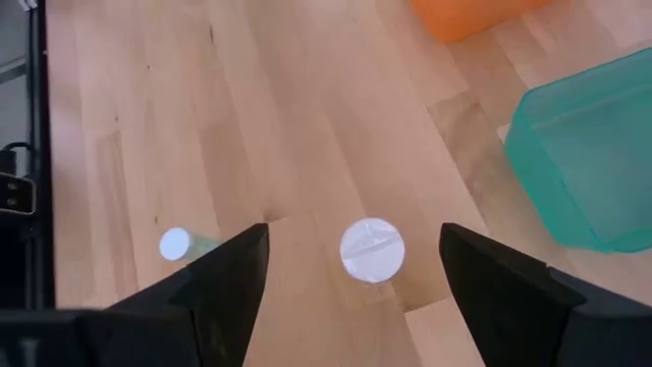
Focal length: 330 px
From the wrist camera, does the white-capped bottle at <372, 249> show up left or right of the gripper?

Confirmed: right.

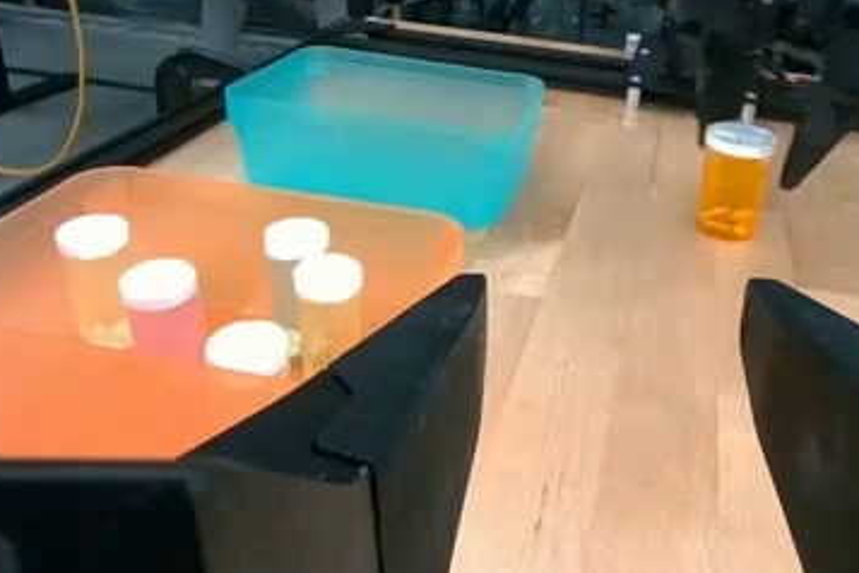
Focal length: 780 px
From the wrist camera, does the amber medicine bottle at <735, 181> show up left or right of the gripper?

Confirmed: right.

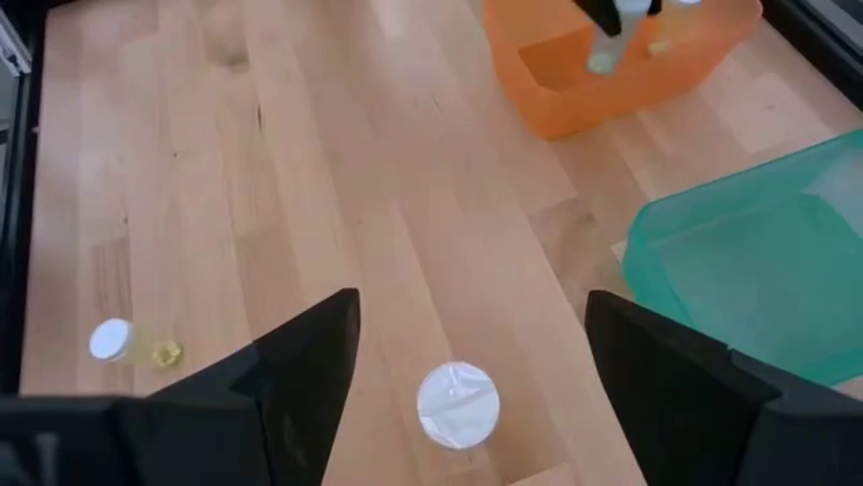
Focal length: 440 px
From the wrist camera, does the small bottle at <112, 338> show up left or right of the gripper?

Confirmed: left.

